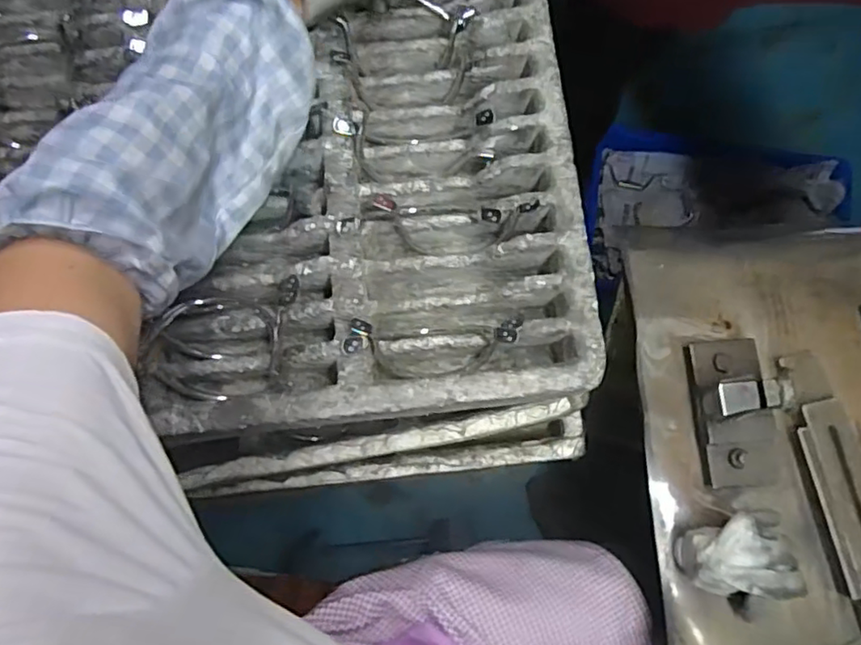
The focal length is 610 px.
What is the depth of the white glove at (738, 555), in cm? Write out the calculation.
Edge pixels: (673, 556), (793, 556)
Real span ≈ 10.3 cm
Span in pixels = 793 − 673 = 120 px
Depth = focal length × real span ÷ span in pixels = 610 × 10.3 ÷ 120 = 52.4 cm
